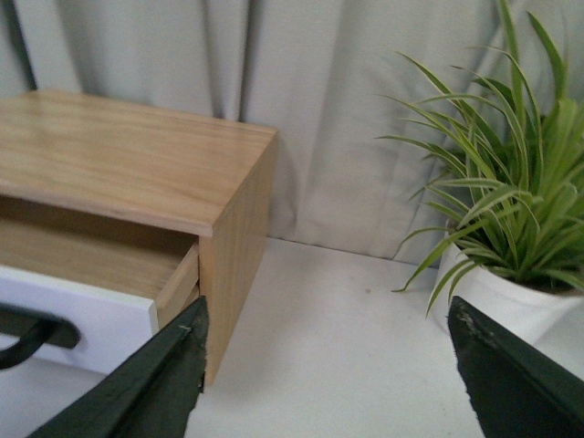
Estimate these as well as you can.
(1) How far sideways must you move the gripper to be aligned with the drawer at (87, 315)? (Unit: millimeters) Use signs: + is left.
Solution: 140
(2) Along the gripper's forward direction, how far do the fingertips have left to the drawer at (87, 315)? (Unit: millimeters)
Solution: 94
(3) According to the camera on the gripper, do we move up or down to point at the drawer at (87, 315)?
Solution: down
